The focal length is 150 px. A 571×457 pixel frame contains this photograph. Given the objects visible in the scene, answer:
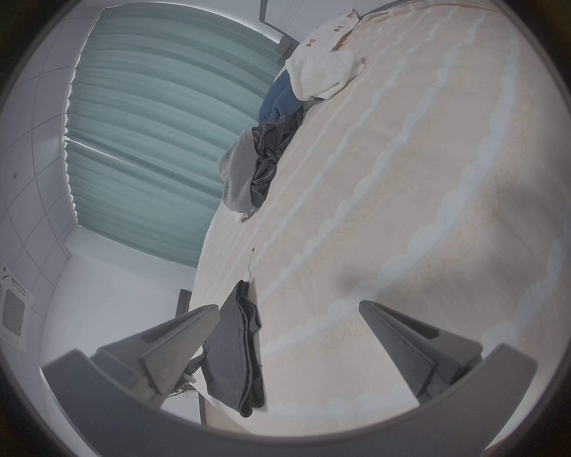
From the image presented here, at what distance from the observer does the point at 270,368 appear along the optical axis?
150 mm

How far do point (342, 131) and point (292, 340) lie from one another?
273mm

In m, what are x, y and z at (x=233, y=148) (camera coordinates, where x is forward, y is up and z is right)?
(0.357, 0.204, -0.133)

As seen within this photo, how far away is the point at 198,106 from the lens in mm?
1045

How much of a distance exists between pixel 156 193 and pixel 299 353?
7.122 feet

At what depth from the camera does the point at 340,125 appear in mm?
197

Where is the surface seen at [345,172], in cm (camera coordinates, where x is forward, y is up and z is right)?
(16.4, 6.4, 6.9)

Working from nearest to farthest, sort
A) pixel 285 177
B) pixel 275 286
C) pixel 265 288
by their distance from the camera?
pixel 275 286 < pixel 265 288 < pixel 285 177

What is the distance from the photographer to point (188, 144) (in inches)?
49.66

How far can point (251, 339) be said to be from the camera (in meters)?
0.201

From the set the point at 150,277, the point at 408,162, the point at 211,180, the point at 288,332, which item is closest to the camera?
the point at 408,162

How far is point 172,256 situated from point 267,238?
2.792 meters

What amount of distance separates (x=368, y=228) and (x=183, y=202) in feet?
6.774

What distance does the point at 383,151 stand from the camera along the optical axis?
125 millimetres

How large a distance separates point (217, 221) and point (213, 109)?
3.421ft

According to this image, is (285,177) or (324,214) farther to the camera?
(285,177)

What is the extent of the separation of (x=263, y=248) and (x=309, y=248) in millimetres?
119

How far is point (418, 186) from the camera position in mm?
91

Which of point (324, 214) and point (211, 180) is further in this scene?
point (211, 180)

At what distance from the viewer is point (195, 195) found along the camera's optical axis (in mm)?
1653

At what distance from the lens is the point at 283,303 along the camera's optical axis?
179 millimetres

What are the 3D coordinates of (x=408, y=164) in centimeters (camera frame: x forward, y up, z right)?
(10.1, 5.3, 10.2)

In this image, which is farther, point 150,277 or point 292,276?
point 150,277
